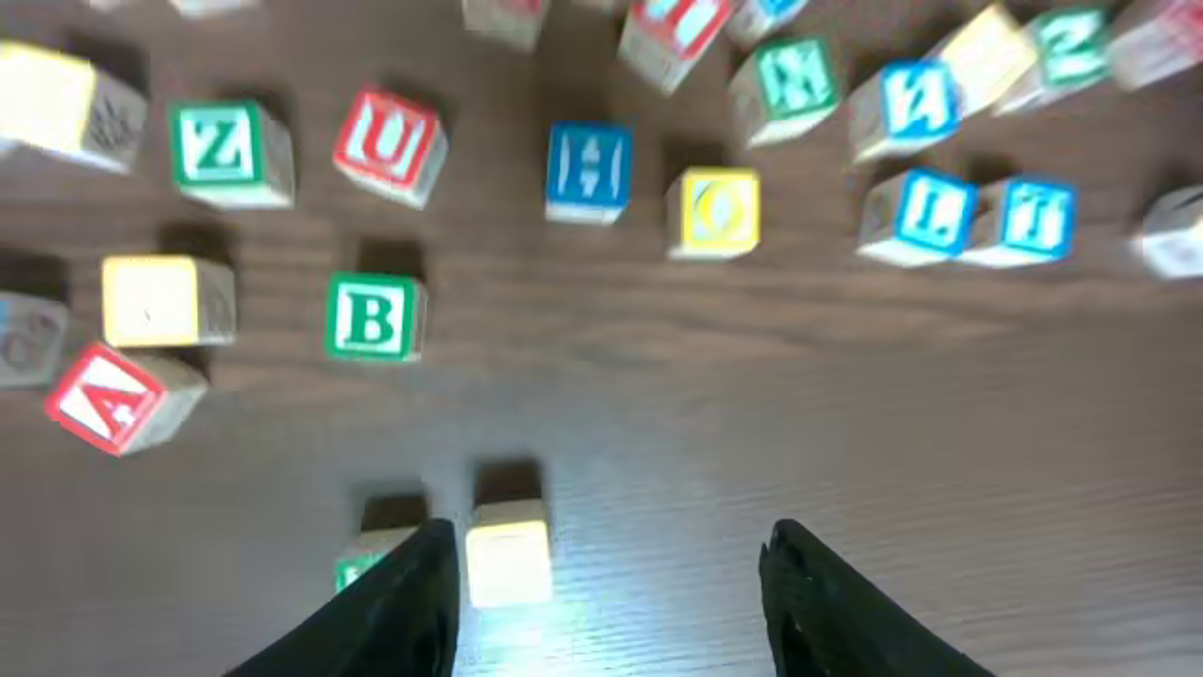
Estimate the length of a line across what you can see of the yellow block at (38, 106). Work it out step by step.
Physical span ≈ 3.2 cm
Opposite edges: (30, 143), (51, 51)
Span in pixels = sqrt((51 - 30)^2 + (143 - 51)^2) = 94 px
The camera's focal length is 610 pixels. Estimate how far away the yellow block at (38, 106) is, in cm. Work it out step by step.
Depth = focal length * physical span / span in pixels = 610 * 3.2 / 94 = 20.8 cm
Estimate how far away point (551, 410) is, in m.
0.259
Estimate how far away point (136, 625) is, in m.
0.239
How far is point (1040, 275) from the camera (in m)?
0.286
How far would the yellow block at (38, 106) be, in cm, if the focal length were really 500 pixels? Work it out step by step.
Depth = focal length * physical span / span in pixels = 500 * 3.2 / 94 = 17.0 cm
